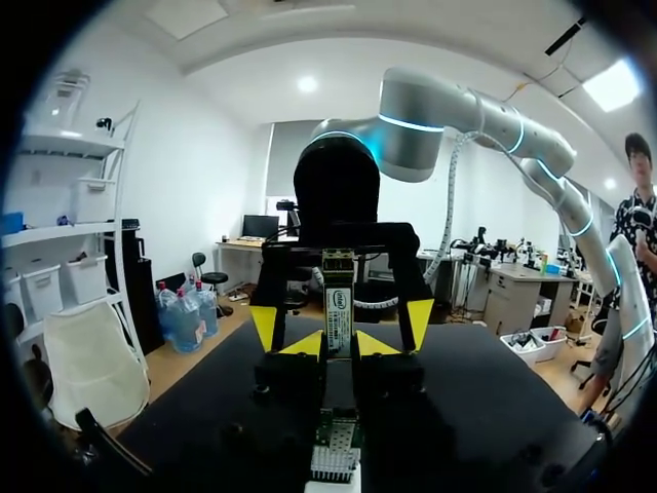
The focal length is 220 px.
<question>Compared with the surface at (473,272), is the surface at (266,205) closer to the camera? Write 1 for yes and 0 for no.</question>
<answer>0</answer>
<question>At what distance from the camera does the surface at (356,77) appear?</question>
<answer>1.71 m</answer>
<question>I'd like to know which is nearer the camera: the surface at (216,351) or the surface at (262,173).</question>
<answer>The surface at (216,351)</answer>
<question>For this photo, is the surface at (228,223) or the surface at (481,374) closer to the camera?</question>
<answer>The surface at (481,374)</answer>
